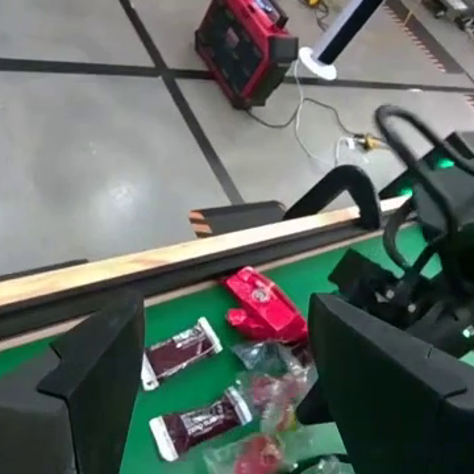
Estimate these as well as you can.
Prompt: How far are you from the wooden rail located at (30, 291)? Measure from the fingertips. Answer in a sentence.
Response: The wooden rail located at (30, 291) is located 24.1 centimeters from the end effector's fingertips.

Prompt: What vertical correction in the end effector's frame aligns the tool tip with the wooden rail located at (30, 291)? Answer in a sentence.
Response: The up/down move of the end effector in its own frame that lines it up with the wooden rail located at (30, 291) is 8.6 centimeters down.

